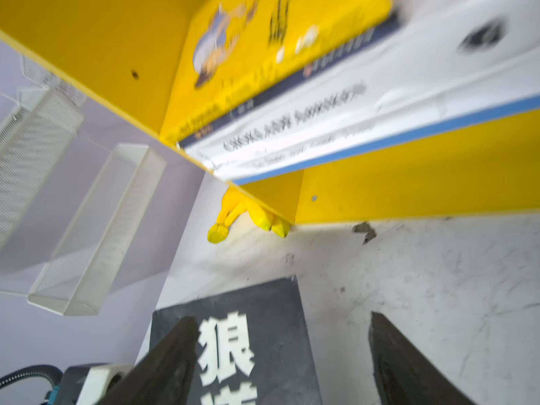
The camera is separated from the spot at pixel [441, 127] by 13.4 cm.
Of the spot at pixel [408, 240] and the spot at pixel [292, 93], the camera is farther from the spot at pixel [408, 240].
The distance between the lens and the spot at pixel [68, 14] is 18.1 cm.
Given the spot at pixel [345, 291] and the spot at pixel [277, 24], the farther one from the lens is the spot at pixel [345, 291].
The estimated distance from the spot at pixel [277, 24] to the spot at pixel [408, 240] is 23.6 cm.
From the look of it, the spot at pixel [392, 69] is 11.1 cm from the camera.
